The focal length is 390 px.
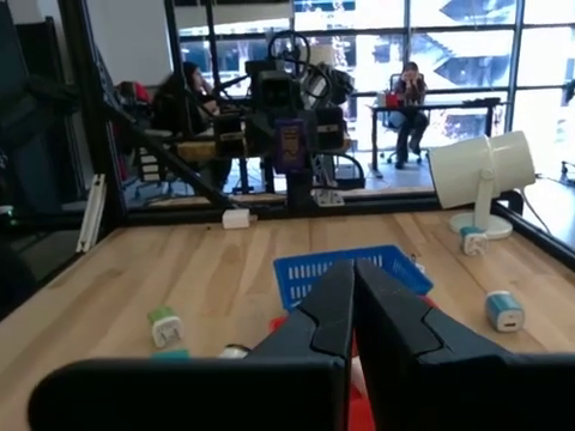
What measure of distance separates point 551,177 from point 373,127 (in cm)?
185.0

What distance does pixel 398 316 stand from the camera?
0.228 feet

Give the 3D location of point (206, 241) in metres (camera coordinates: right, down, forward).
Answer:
(-0.137, 0.044, 0.688)

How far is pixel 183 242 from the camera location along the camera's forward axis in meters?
0.689

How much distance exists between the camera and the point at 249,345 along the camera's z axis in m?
0.410

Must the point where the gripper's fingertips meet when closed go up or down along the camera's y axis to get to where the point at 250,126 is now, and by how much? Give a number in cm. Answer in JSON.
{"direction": "up", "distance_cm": 14.2}

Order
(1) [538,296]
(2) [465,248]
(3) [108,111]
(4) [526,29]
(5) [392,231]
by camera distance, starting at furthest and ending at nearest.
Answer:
1. (4) [526,29]
2. (3) [108,111]
3. (5) [392,231]
4. (2) [465,248]
5. (1) [538,296]

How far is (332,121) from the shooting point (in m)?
0.582

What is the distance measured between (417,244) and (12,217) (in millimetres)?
791

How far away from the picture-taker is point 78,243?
2.267 feet

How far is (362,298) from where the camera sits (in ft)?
0.286

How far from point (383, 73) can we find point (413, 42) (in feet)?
1.441

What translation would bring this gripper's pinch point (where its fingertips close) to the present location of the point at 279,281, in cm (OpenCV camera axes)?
(-2.7, 5.4, 31.8)

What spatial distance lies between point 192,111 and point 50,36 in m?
2.205

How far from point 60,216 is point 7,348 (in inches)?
17.29

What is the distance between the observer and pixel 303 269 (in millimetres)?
473

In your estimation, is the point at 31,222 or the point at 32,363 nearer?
the point at 32,363

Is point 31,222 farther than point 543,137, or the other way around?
point 543,137

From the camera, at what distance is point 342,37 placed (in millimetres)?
4085

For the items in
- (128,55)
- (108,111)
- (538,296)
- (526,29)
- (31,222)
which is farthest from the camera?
(526,29)

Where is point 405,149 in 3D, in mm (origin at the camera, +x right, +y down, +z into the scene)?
(1231, -691, 3956)

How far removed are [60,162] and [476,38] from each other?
13.809 feet

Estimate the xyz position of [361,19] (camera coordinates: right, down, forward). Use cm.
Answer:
(78.5, -207.5, 404.1)

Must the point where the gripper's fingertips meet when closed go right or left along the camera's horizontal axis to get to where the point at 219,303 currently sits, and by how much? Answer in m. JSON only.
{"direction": "left", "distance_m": 0.102}

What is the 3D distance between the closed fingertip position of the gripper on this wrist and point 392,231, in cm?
58.4

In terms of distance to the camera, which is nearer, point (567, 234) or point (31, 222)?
point (31, 222)

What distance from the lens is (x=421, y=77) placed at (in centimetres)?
390.3
